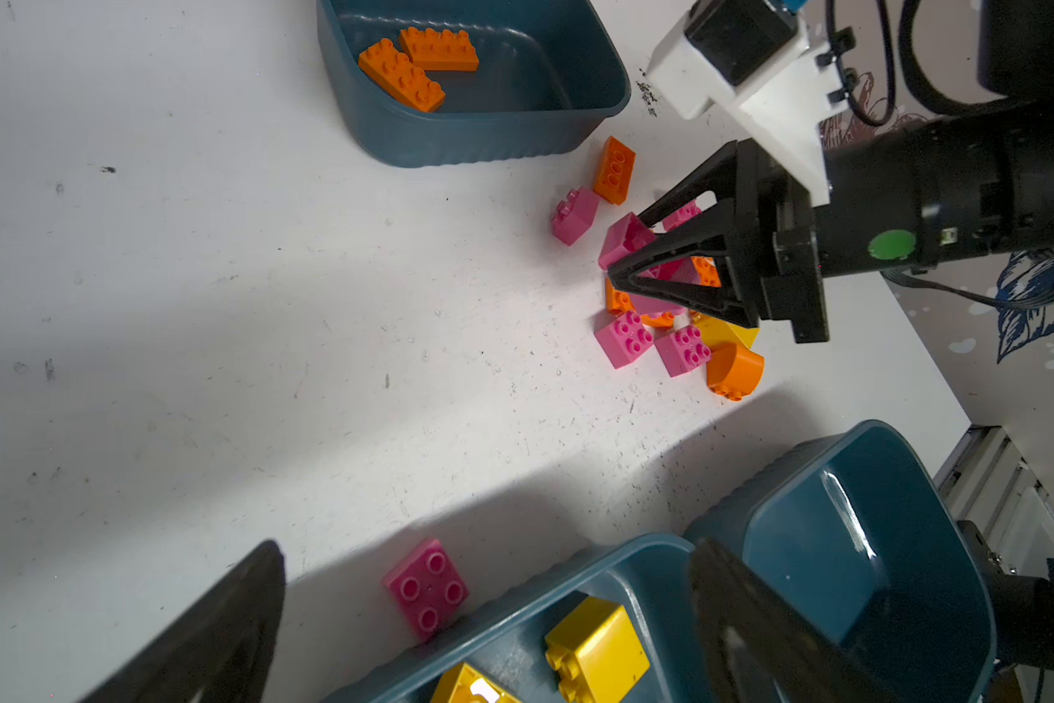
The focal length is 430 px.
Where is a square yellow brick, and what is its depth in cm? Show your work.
Pixel: (596, 657)
Edges: (556, 670), (637, 635)
Size in pixels = sqrt((637 - 556)^2 + (670 - 635)^2) = 88 px
Real size: about 4.8 cm
Distance from the camera = focal length * real size / size in pixels = 430 * 4.8 / 88 = 23.5 cm
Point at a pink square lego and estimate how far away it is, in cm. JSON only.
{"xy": [574, 213], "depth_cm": 33.2}
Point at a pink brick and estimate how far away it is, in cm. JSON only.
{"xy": [428, 588], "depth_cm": 21.4}
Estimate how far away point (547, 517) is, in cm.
27.1
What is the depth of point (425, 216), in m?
0.312
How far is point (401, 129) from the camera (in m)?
0.273
